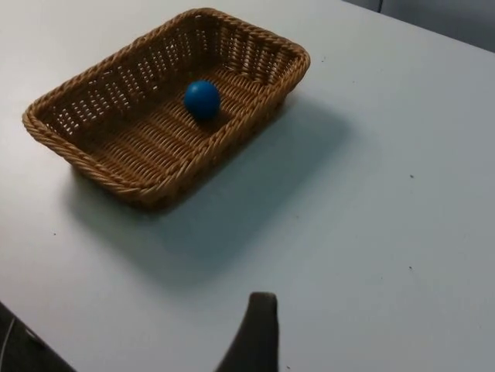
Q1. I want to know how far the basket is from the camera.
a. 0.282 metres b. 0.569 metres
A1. b.

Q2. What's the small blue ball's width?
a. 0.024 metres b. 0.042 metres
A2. b.

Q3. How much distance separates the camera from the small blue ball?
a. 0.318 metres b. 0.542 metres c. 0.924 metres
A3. b.

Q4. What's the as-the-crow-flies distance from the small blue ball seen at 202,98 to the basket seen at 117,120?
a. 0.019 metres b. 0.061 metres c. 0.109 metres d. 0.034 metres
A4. c.

